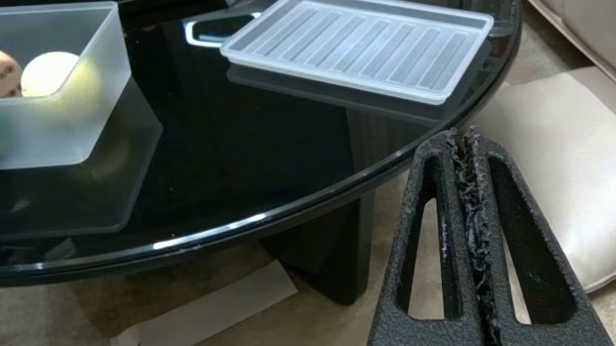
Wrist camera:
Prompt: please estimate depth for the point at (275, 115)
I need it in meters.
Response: 0.560

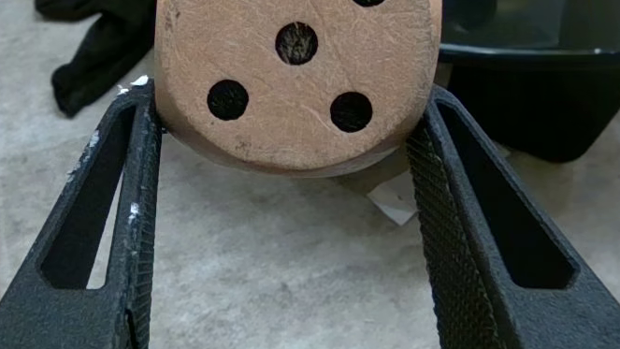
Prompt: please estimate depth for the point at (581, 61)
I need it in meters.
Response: 0.607

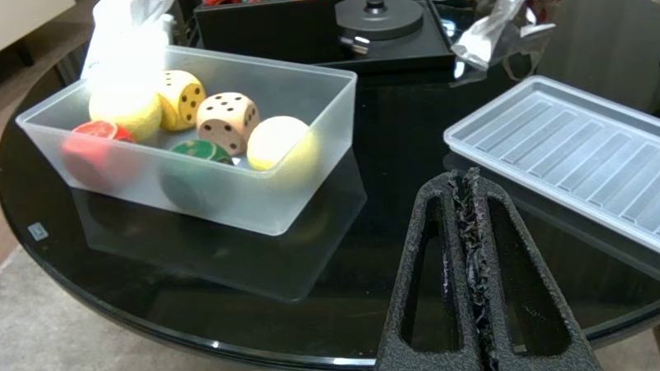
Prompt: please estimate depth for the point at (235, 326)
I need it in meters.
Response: 0.403

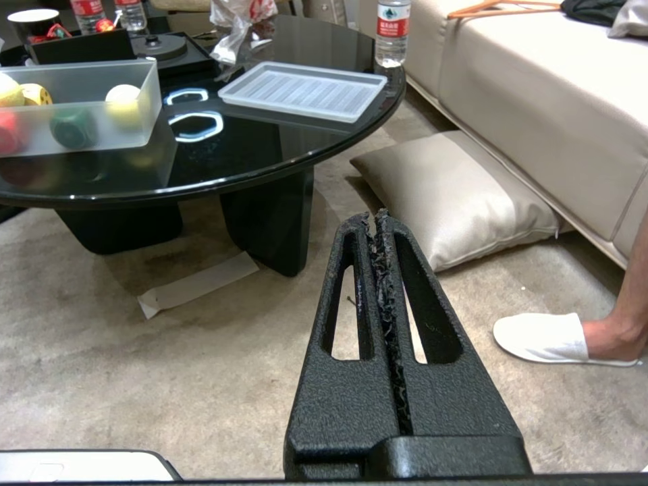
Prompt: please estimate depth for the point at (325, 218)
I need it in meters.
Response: 1.183

